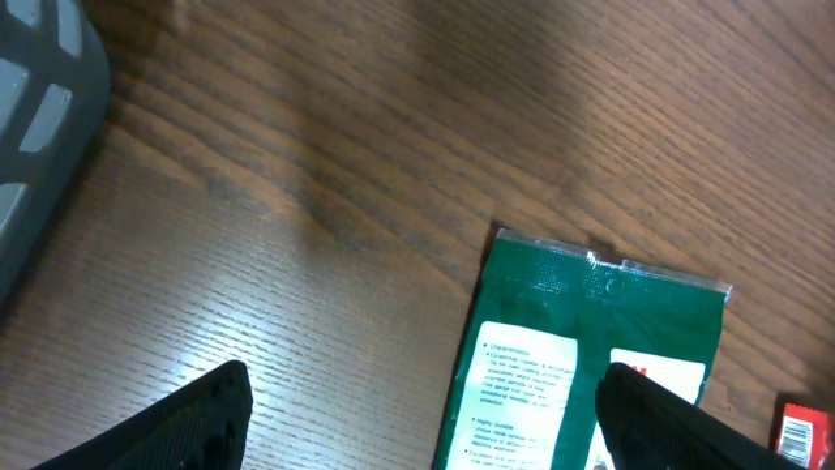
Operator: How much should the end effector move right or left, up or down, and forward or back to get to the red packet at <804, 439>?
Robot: Estimate: 23.4 cm right, 15.2 cm down and 10.5 cm forward.
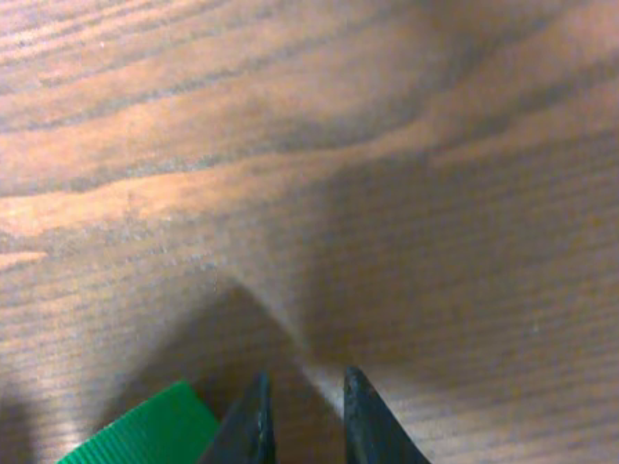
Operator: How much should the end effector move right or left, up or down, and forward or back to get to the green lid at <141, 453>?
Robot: Estimate: 3.9 cm left, 2.2 cm down and 0.7 cm forward.
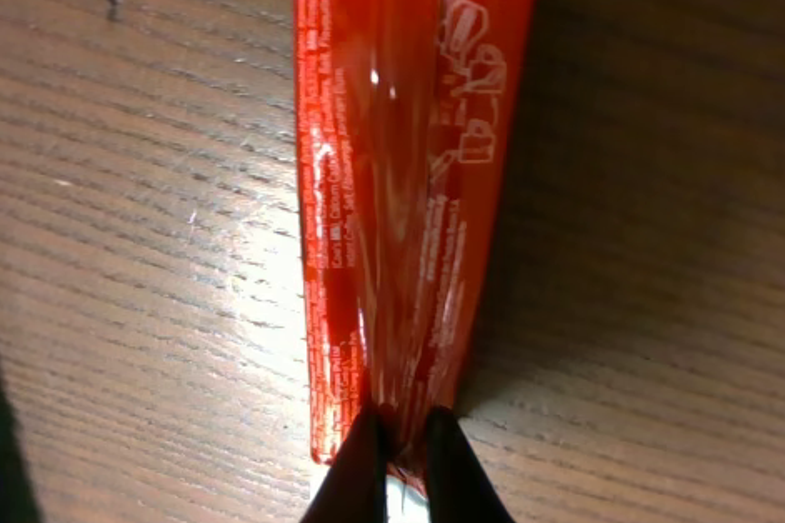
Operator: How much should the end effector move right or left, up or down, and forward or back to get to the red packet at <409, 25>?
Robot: Estimate: 0.2 cm right, 7.0 cm up and 0.2 cm back.
